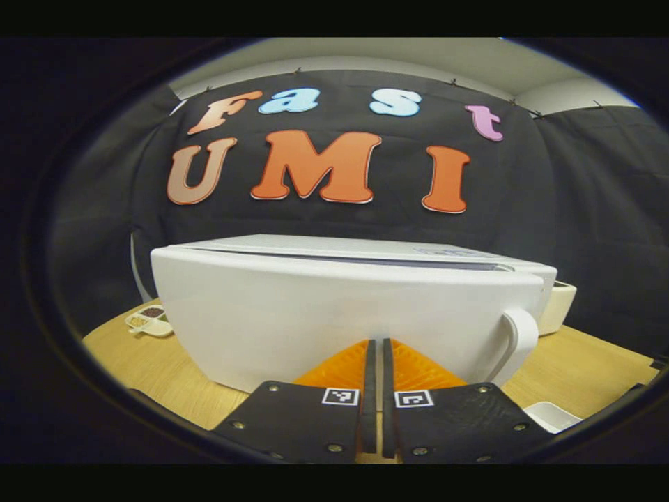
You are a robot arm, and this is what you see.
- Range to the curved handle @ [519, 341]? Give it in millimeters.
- Its depth is about 108 mm.
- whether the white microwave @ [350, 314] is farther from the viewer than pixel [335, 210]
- No
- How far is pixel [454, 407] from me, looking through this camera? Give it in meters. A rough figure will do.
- Around 0.06 m.
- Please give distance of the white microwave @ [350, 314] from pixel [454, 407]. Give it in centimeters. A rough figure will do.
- Looks like 10 cm.
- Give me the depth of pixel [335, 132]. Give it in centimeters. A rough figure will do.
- Pixel [335, 132] sits about 66 cm away.
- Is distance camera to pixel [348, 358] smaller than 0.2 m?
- Yes
